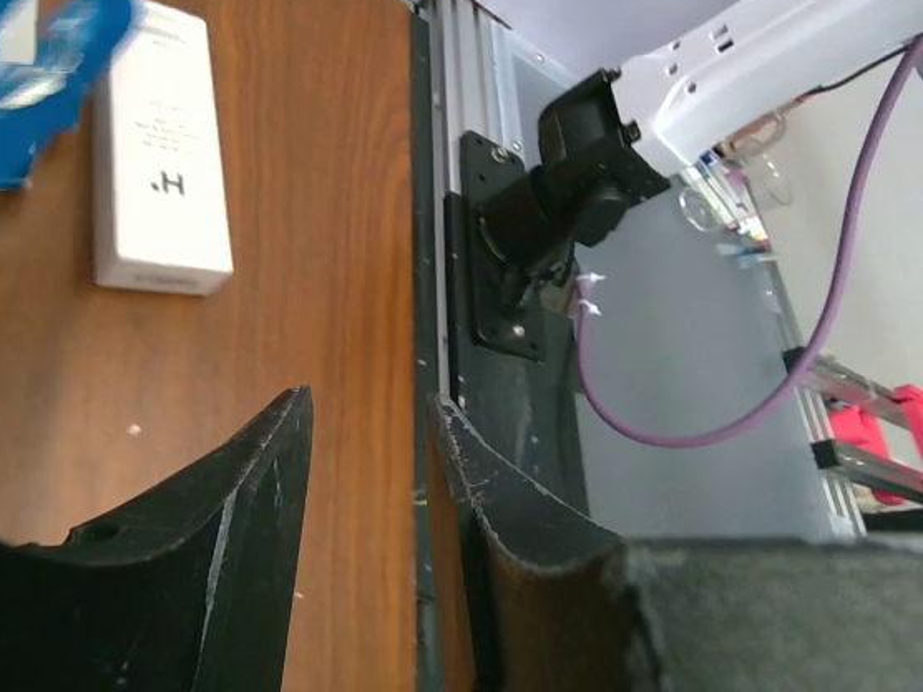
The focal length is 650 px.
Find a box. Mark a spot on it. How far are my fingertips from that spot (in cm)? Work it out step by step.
Where the fingertips would meet: at (366, 406), depth ≈ 14.8 cm
Box: at (161, 223), depth ≈ 30.9 cm
Ahead = object depth - fingertip depth = 30.9 - 14.8 = 16.1 cm
Right of the fingertips ≈ -10.7 cm
Down from the fingertips ≈ -6.1 cm
Total distance = sqrt(ahead^2 + right^2 + down^2) = sqrt(16.1^2 + (-10.7)^2 + (-6.1)^2) = 20.3 cm
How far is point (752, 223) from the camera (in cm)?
86.8
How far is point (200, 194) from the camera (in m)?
0.329
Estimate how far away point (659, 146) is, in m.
0.381
